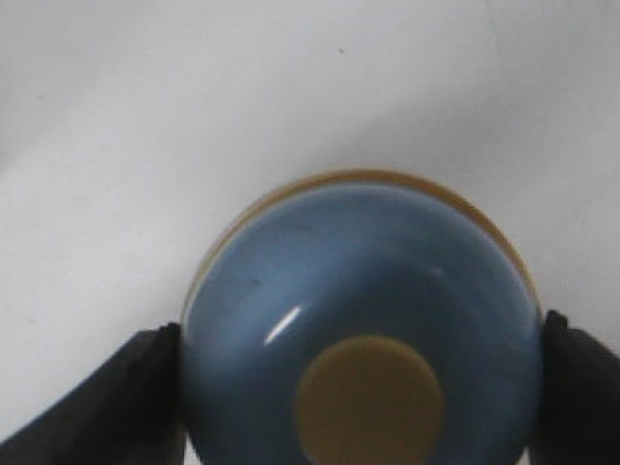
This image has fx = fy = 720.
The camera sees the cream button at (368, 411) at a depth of 0.094 m.
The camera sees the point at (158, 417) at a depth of 0.106 m.
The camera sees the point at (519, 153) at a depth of 0.203 m.
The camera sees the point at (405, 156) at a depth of 0.204 m.
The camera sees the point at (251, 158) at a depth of 0.206 m.
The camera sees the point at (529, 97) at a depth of 0.203 m.
